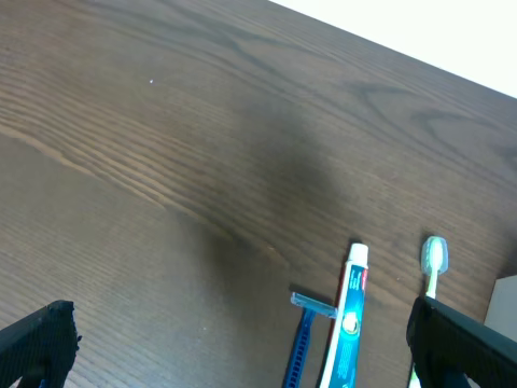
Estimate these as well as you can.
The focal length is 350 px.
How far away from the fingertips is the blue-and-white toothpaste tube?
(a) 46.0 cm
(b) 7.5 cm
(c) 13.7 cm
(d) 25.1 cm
(d) 25.1 cm
